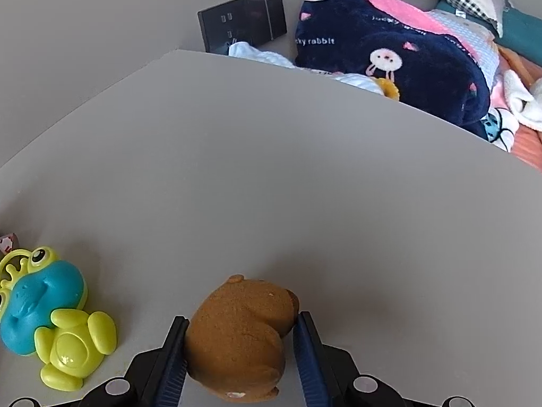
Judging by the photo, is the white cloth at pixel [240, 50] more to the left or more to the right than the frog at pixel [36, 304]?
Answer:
right
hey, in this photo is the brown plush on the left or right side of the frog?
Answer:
right
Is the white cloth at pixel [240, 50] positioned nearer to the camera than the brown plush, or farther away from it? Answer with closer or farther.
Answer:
farther
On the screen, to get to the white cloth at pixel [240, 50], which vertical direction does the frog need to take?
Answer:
up
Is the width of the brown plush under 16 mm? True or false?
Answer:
false
